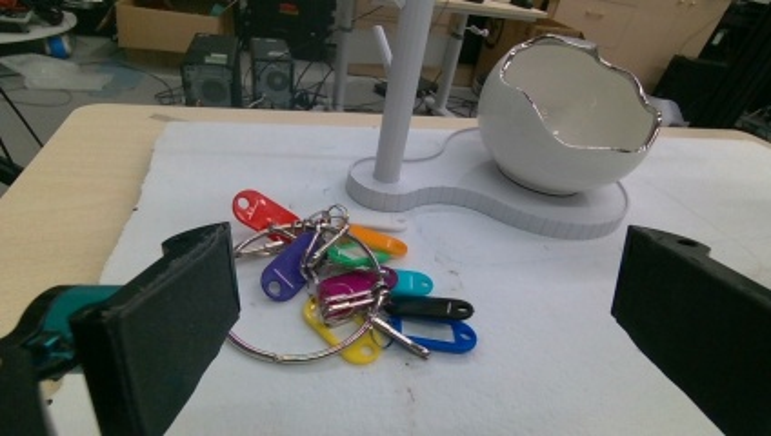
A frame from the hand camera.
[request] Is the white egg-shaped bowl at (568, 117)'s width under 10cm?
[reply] No.
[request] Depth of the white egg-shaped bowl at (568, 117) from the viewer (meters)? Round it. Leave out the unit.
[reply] 0.36
